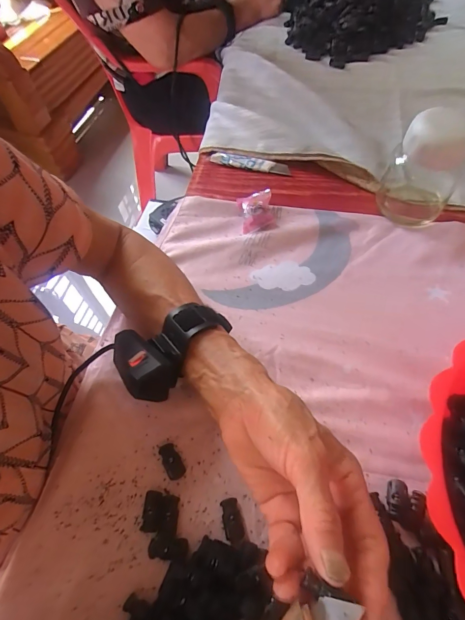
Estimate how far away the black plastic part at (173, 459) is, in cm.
28.2
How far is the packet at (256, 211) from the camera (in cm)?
42.4
